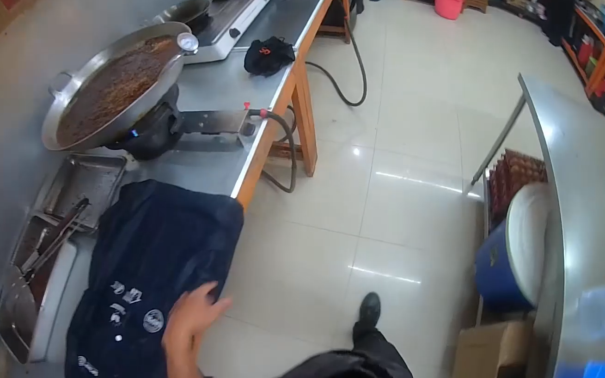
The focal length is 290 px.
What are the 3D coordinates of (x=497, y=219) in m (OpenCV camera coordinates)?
(1.006, 0.126, 1.201)

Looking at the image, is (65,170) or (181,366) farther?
(65,170)

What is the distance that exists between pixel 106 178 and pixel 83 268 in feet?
1.24

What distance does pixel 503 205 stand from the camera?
1.17m

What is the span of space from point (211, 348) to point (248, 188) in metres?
0.99

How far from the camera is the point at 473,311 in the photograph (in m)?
1.13

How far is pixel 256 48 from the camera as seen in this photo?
3.106 feet

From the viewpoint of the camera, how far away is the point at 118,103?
24.98 inches

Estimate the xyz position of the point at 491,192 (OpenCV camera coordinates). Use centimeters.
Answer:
(106.3, -0.7, 133.9)

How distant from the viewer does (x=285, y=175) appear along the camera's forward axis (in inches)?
71.86

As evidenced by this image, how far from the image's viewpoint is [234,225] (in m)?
0.71

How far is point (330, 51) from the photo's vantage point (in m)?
2.46

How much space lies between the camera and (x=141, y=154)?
86.7 centimetres

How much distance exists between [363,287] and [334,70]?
5.956 ft

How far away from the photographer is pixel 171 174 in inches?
32.08

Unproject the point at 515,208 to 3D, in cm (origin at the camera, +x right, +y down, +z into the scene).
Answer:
(79.8, 4.9, 84.2)

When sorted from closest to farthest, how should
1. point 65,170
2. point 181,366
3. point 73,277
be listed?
point 181,366 → point 73,277 → point 65,170

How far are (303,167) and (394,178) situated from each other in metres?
0.58

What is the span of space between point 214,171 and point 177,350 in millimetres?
525

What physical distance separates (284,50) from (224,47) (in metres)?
0.28

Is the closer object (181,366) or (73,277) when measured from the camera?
(181,366)

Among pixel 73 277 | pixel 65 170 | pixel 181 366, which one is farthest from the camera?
pixel 65 170
